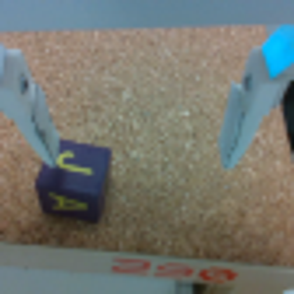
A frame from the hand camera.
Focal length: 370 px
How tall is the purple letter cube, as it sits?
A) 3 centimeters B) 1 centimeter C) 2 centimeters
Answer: A
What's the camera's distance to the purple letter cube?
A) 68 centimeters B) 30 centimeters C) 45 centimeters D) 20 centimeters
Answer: D
